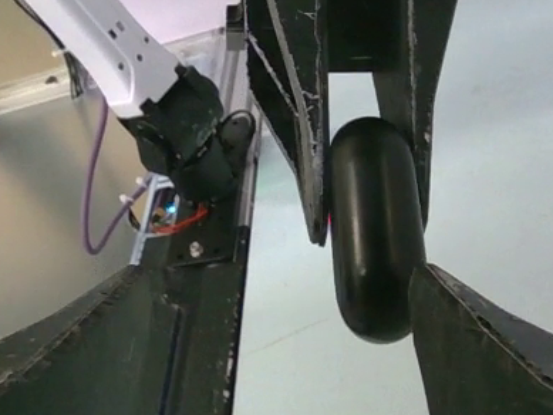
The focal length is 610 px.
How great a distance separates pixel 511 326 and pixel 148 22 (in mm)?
871

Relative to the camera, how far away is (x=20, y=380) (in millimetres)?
78

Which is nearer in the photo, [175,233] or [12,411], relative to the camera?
[12,411]

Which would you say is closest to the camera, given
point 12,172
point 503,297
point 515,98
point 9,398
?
point 9,398

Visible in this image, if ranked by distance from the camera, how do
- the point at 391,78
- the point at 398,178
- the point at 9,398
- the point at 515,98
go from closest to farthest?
the point at 9,398 < the point at 398,178 < the point at 391,78 < the point at 515,98

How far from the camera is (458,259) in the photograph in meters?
0.510

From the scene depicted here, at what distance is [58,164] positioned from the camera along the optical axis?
80.6cm

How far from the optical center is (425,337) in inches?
5.18

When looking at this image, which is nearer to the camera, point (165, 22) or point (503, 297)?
point (503, 297)

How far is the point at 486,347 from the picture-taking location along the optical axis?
0.093 m

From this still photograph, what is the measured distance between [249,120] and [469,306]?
0.604 meters

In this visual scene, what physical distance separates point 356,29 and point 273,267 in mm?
372

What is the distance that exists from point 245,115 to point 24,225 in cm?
30.3

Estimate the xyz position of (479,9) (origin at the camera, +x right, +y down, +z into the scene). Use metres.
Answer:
(0.236, -0.230, 0.702)

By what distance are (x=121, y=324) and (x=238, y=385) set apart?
412 millimetres

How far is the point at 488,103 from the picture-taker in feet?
1.992

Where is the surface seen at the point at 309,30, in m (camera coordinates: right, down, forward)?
(0.010, -0.052, 0.180)

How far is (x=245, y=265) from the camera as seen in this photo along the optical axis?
588mm

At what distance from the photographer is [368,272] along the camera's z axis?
16.2cm

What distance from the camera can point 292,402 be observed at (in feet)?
1.587

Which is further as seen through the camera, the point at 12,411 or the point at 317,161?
the point at 317,161

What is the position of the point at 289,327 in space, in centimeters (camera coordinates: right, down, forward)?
(1.1, 10.3, 52.7)

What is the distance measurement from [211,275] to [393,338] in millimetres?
434
